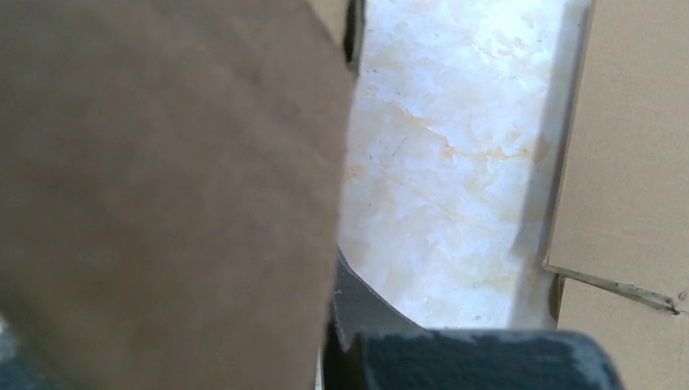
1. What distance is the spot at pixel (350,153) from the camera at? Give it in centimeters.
26.2 centimeters
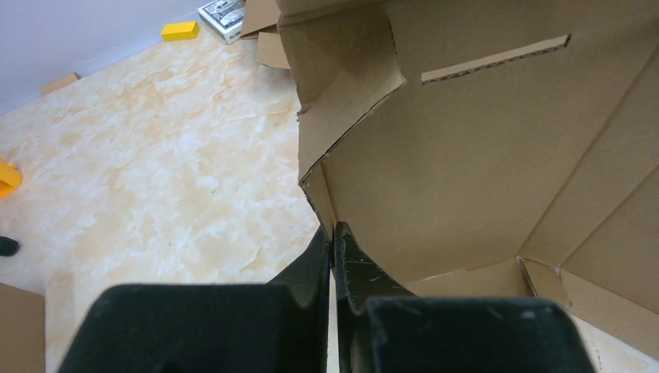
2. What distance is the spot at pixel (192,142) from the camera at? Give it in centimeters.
38.0 centimeters
